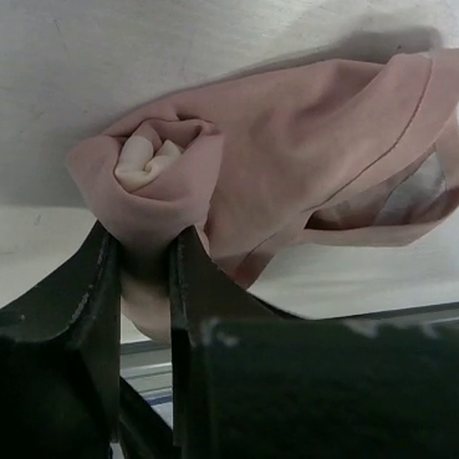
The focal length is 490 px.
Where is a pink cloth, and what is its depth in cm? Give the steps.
Location: (338, 151)
Endpoints: (116, 237), (456, 102)
Size in pixels = sqrt((456 - 116)^2 + (237 - 102)^2) = 366 px
True size: about 9.7 cm
Depth = focal length * true size / size in pixels = 490 * 9.7 / 366 = 13.0 cm
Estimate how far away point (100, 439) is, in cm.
8.2
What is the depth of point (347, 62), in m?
0.132
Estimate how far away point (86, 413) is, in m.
0.070
